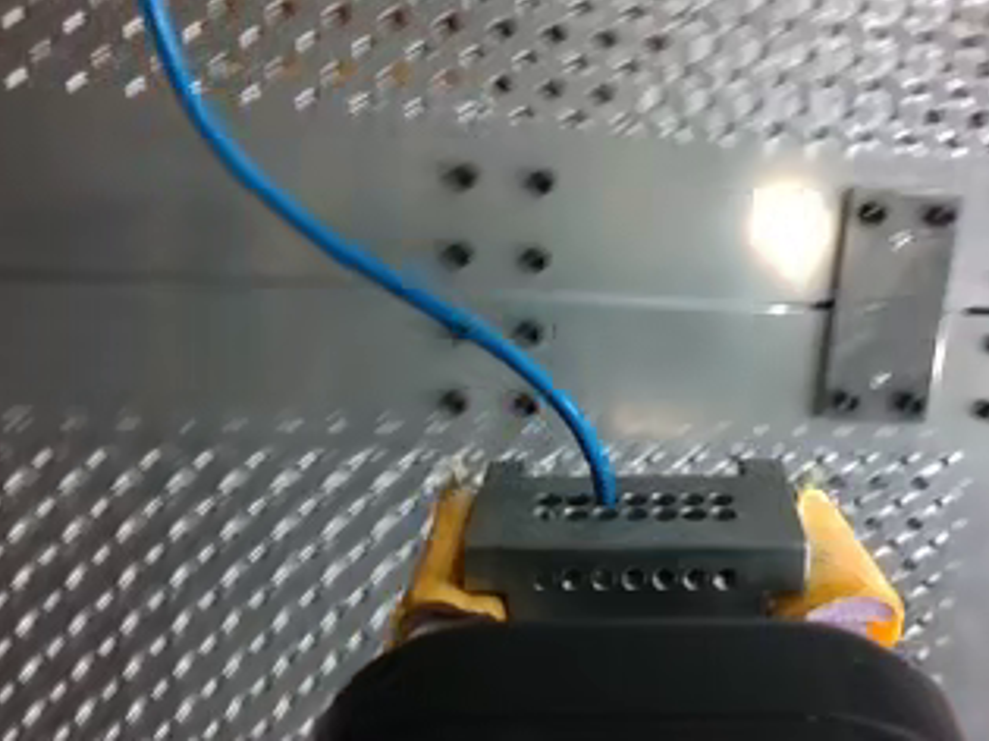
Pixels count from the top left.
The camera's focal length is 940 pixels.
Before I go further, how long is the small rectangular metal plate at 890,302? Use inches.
3.9 inches
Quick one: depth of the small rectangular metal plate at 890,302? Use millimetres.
407 millimetres
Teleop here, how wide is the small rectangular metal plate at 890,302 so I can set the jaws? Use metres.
0.051 metres
